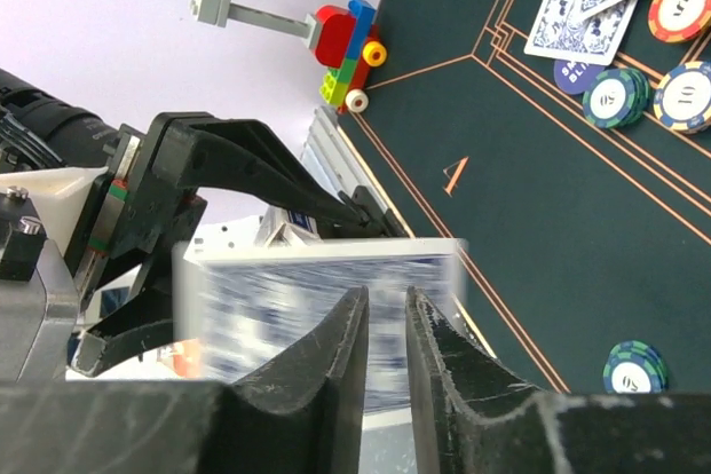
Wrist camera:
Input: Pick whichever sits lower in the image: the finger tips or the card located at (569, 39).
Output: The finger tips are lower in the image.
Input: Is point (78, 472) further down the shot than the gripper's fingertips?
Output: Yes.
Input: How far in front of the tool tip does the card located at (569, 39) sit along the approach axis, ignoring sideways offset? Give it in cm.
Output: Along where the gripper points, the separation between its tips and the card located at (569, 39) is 28.5 centimeters.
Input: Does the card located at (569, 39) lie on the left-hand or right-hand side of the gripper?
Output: Horizontally, the card located at (569, 39) is offset from the gripper to the right.
